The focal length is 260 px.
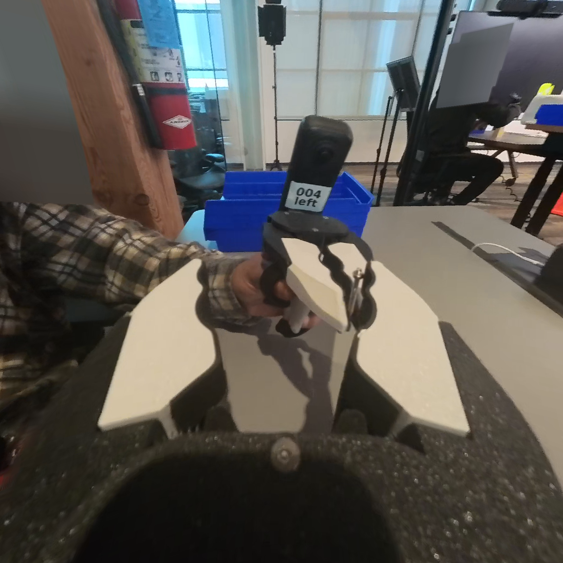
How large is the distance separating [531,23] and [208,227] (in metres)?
4.810

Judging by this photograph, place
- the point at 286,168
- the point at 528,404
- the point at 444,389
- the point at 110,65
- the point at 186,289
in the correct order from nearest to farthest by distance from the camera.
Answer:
1. the point at 444,389
2. the point at 186,289
3. the point at 528,404
4. the point at 110,65
5. the point at 286,168

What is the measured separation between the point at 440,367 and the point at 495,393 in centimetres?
1.3

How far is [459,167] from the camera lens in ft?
6.521

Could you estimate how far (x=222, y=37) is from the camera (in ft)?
11.838

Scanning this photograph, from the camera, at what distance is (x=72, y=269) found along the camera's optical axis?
32.8 cm

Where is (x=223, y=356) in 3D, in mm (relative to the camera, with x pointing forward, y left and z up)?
(287, 64, -83)

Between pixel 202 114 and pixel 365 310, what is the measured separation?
3809 mm

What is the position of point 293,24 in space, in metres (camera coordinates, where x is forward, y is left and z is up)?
(3.789, -0.177, 3.856)

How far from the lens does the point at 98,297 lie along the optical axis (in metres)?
0.351

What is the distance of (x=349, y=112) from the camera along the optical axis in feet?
14.602

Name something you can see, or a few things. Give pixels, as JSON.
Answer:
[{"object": "screw", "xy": [356, 290]}, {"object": "white cable", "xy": [507, 249]}]

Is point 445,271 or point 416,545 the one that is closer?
point 416,545

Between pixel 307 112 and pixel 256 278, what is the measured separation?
5.168 meters

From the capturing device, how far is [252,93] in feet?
12.794

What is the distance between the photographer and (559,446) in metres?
0.208

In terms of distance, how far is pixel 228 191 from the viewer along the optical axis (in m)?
0.604

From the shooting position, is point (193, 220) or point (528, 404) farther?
point (193, 220)
